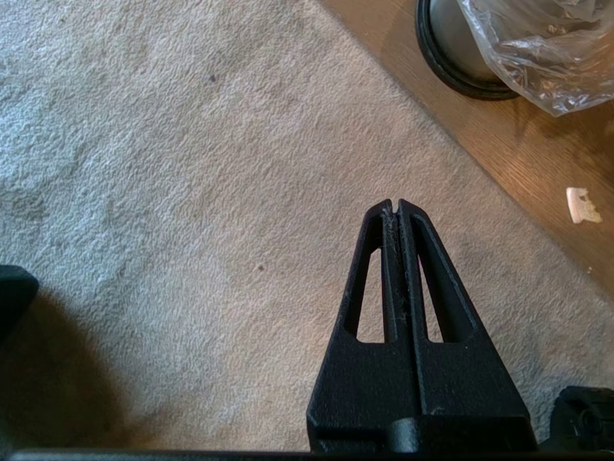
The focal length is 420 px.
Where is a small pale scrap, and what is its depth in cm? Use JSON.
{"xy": [582, 205], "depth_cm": 61.8}
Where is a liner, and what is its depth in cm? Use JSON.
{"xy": [563, 45], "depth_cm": 36.2}
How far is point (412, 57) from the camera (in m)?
0.601
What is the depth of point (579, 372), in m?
0.633
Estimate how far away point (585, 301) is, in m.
0.626
